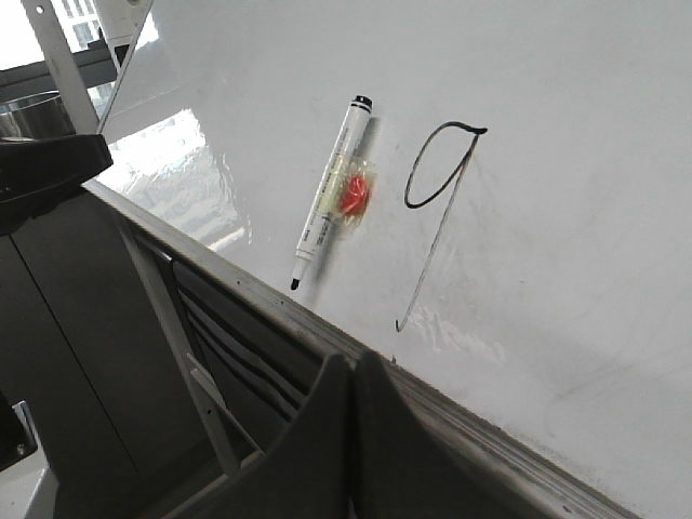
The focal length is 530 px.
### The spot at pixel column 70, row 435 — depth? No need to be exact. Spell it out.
One hundred thirteen centimetres.

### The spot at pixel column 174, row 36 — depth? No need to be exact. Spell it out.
Seventy-three centimetres.

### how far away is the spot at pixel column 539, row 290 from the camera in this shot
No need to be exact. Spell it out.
Twenty-six centimetres.

